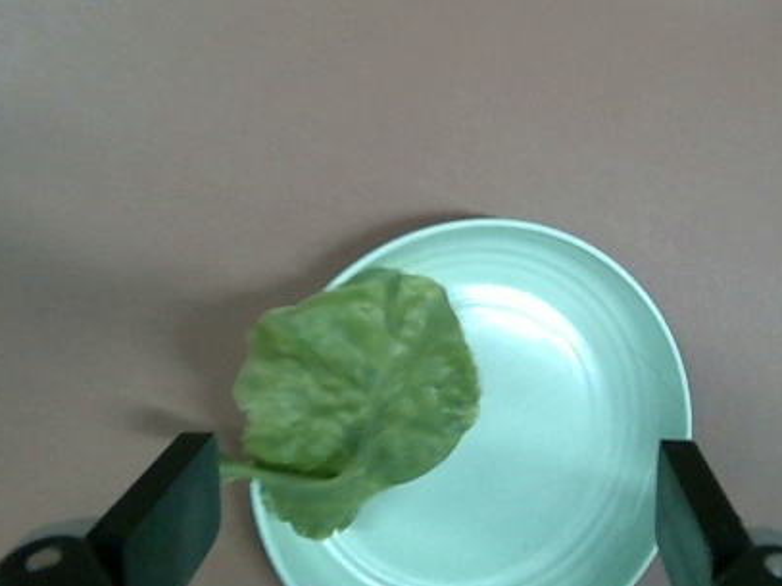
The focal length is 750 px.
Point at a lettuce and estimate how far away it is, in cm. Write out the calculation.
Pixel: (358, 387)
Edges: (300, 307), (380, 490)
Size in the image = sqrt((380 - 300)^2 + (490 - 307)^2) = 200 px
True size ≈ 8.2 cm
Distance from the camera = focal length * true size / size in the image = 750 * 8.2 / 200 = 30.7 cm
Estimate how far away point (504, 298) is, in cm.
33.4
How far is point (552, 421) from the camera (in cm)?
34.2
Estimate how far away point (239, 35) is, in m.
0.31
